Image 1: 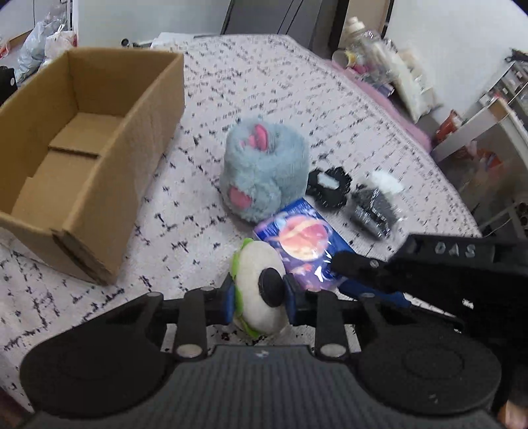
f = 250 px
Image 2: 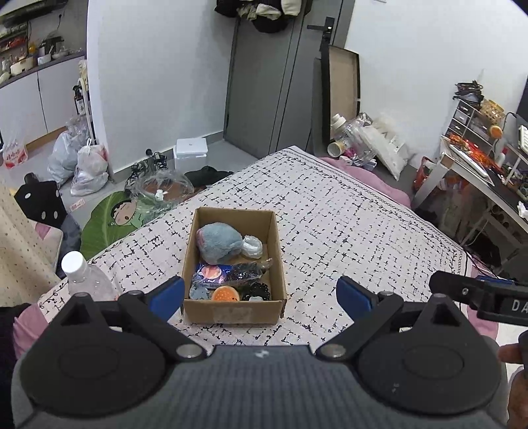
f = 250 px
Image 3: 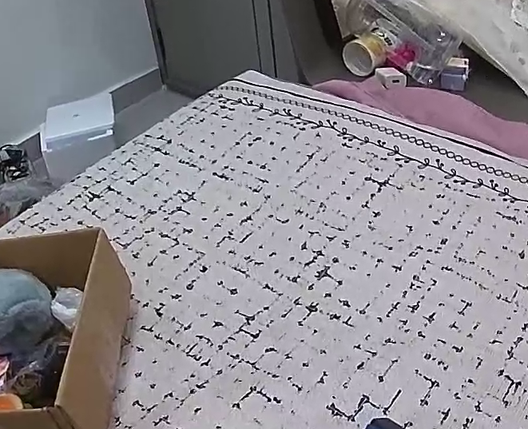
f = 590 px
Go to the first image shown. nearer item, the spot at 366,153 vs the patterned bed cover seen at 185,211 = patterned bed cover seen at 185,211
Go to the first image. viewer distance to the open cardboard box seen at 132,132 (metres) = 0.136
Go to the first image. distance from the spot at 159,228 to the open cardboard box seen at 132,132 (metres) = 0.089
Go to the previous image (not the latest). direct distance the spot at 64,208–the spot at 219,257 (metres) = 1.143
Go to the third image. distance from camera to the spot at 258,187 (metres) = 0.685
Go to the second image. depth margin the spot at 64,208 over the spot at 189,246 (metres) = 0.608
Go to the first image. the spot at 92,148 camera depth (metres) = 0.209
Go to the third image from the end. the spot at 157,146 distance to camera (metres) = 0.193
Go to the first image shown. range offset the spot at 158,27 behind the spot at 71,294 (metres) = 0.803
